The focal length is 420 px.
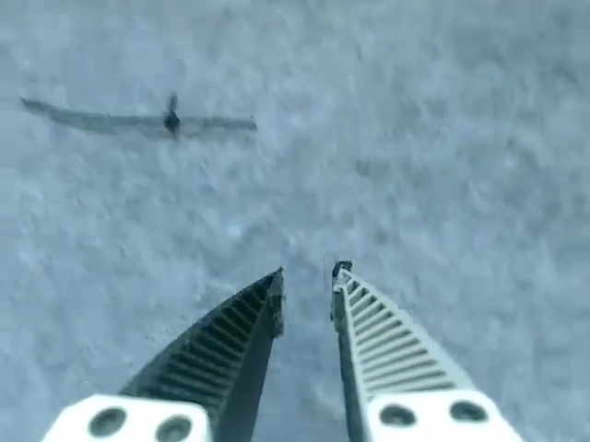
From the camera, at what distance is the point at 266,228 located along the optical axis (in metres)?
0.143

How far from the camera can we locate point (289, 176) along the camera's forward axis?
0.475 feet

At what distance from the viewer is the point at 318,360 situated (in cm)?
13.3

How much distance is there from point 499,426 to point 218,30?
155 millimetres

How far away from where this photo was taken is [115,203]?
0.517 ft

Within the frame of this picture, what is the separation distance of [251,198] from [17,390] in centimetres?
11.3

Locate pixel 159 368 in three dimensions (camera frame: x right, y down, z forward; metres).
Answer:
(-0.029, 0.032, 0.091)

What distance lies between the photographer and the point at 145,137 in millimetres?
160

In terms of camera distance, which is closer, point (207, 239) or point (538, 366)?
point (538, 366)

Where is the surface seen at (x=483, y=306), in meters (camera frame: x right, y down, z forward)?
(0.057, 0.026, 0.125)

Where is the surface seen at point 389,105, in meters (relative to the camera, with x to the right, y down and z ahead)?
(0.032, -0.039, 0.141)

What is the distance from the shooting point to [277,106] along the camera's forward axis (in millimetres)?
150

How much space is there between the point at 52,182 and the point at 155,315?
0.070 meters

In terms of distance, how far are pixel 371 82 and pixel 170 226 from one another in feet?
0.288

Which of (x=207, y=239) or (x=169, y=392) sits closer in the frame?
(x=169, y=392)

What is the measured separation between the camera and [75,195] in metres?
0.162

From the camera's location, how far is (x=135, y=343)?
147 millimetres

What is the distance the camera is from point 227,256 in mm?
145

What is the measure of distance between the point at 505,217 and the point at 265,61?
3.90 inches

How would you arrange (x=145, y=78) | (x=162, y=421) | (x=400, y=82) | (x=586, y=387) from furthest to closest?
(x=145, y=78) → (x=400, y=82) → (x=586, y=387) → (x=162, y=421)

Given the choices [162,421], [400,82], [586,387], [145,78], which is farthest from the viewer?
[145,78]

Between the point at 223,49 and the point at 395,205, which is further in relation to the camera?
the point at 223,49

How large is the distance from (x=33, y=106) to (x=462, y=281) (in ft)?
0.590
